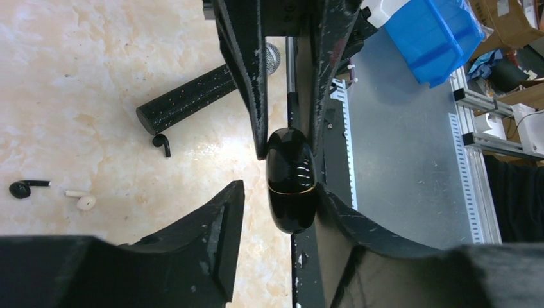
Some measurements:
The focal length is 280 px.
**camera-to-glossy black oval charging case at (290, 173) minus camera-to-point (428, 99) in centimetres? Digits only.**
-55.6

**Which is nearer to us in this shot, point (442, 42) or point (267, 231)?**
point (267, 231)

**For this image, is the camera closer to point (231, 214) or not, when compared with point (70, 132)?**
Yes.

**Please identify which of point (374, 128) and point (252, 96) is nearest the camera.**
point (252, 96)

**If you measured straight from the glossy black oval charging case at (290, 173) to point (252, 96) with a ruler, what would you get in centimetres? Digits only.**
4.1

